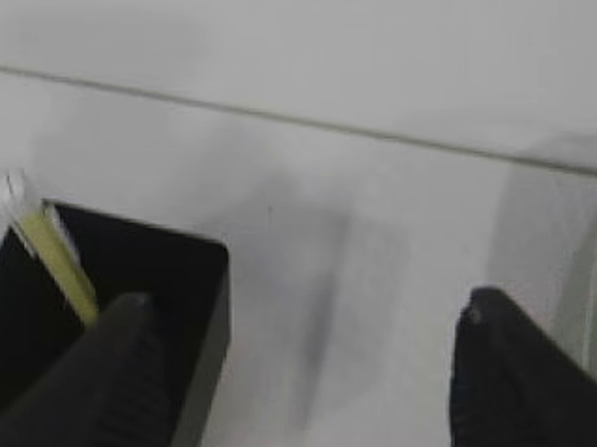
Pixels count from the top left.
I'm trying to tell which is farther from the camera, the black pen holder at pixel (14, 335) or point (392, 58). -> point (392, 58)
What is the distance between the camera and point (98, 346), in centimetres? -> ~10.2 cm
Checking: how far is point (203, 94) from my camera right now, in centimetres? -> ~45.5 cm
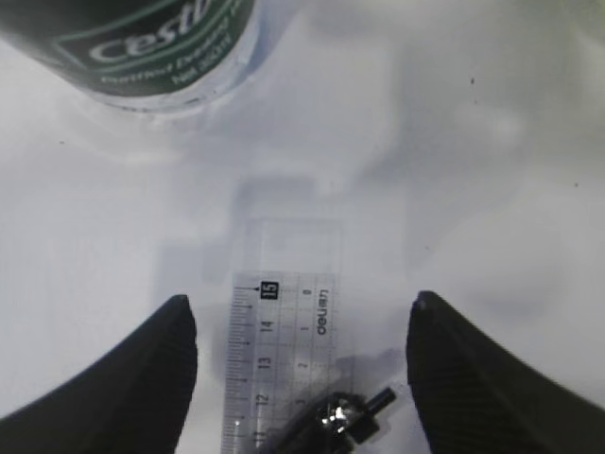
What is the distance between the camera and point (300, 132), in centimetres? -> ~14.4 cm
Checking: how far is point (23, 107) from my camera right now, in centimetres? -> ~14.3 cm
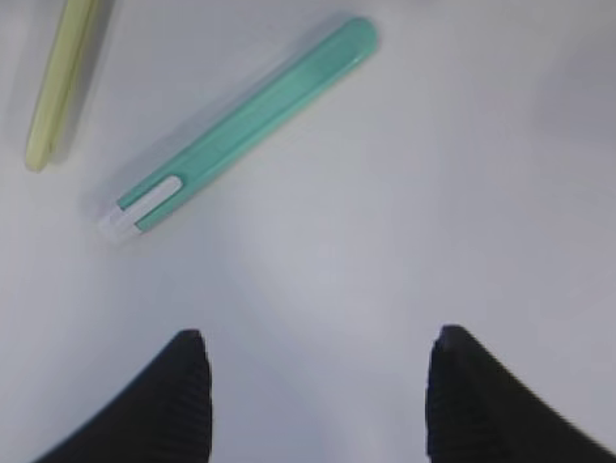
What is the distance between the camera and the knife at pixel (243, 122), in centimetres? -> ~24.3 cm
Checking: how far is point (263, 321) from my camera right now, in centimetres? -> ~27.3 cm
